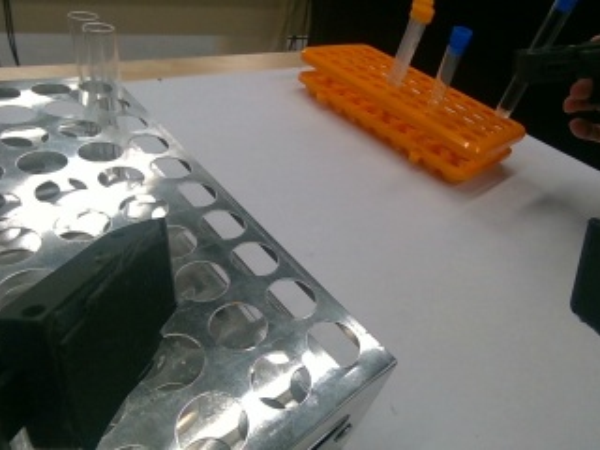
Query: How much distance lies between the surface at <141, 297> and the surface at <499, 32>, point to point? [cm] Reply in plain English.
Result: The distance from the surface at <141, 297> to the surface at <499, 32> is 123.9 cm.
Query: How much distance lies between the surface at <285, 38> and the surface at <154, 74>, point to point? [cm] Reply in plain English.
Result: The distance from the surface at <285, 38> to the surface at <154, 74> is 151.5 cm.
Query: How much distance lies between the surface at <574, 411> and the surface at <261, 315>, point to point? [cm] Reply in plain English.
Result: The distance from the surface at <574, 411> to the surface at <261, 315> is 20.2 cm.
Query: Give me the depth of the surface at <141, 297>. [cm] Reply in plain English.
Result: The scene depth at the surface at <141, 297> is 7.9 cm.
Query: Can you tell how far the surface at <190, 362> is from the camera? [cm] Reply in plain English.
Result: In camera coordinates, the surface at <190, 362> has a depth of 12.6 cm.
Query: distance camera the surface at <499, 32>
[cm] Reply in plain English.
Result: The surface at <499, 32> appears at a camera distance of 104.7 cm.
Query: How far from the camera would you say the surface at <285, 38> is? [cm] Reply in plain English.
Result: The photo places the surface at <285, 38> at a depth of 185.6 cm.
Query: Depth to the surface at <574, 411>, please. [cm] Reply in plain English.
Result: The camera's distance to the surface at <574, 411> comes out to 22.1 cm.
